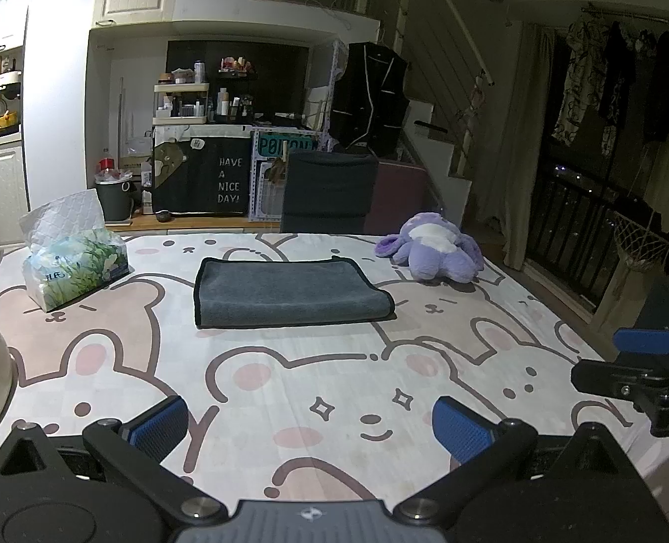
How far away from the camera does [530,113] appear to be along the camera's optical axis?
2665mm

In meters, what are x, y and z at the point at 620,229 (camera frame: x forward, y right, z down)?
(1.633, 1.618, -0.292)

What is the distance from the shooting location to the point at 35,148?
61.58 inches

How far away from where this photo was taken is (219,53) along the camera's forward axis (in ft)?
6.778

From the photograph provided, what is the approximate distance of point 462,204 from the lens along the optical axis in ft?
8.768

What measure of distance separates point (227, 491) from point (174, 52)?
2.541 m

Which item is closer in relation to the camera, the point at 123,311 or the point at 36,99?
the point at 123,311

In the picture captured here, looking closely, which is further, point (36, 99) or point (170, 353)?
point (36, 99)

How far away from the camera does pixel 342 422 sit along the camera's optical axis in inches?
14.72

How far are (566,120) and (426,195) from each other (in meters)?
1.139

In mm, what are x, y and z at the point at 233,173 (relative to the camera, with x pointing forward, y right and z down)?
(2159, -605, -611)

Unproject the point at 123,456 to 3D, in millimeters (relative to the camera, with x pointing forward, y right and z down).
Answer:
(67, -48, 41)

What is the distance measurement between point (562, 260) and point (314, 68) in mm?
2382

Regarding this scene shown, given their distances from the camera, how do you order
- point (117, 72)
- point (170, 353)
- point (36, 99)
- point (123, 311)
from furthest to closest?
point (117, 72) > point (36, 99) > point (123, 311) > point (170, 353)

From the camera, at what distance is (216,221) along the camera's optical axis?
2.216 meters

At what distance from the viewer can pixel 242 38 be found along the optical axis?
2055mm

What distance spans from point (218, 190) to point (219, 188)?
0.058 feet

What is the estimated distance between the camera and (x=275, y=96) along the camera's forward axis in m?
2.322

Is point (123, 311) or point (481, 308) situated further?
point (481, 308)

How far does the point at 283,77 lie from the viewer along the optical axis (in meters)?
2.280

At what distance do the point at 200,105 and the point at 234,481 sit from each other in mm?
2172

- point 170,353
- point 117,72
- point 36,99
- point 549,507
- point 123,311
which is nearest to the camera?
point 549,507

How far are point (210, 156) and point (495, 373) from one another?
2041 mm
